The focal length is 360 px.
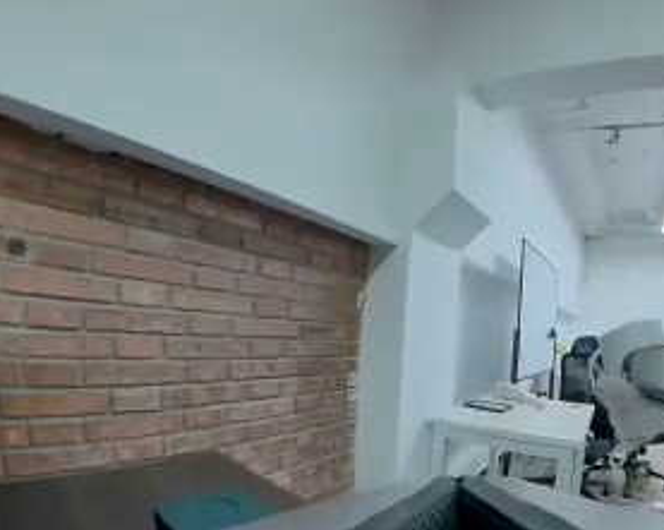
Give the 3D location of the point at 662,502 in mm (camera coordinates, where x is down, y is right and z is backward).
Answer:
(1561, 2016, -1378)

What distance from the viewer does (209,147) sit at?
0.837m

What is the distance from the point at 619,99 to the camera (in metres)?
2.224

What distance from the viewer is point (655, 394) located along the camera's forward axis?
0.383ft

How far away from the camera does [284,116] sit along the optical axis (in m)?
0.983

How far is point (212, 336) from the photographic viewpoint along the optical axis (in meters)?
0.973

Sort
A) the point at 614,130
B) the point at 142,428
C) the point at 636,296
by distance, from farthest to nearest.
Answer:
1. the point at 636,296
2. the point at 614,130
3. the point at 142,428

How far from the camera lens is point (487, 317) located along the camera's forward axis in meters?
1.994

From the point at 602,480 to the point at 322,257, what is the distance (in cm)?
249.0

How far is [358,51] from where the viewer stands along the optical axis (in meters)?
1.197

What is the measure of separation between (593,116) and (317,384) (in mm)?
3162

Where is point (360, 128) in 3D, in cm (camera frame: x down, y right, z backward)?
(-46.1, 8.1, -121.1)

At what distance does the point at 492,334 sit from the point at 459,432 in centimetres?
98.6

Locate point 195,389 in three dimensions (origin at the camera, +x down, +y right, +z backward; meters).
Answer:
(0.307, -0.359, -0.922)

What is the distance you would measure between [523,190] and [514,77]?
1511 millimetres

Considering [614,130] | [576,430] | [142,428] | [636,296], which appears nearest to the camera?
[142,428]

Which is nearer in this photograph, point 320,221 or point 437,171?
point 320,221

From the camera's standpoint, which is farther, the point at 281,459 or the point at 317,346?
the point at 317,346

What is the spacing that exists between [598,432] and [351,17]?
8.577 feet

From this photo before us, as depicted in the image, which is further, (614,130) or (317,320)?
(614,130)

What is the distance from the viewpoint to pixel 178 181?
924mm

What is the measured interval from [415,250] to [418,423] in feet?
2.187

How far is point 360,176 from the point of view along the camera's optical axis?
120.6 centimetres
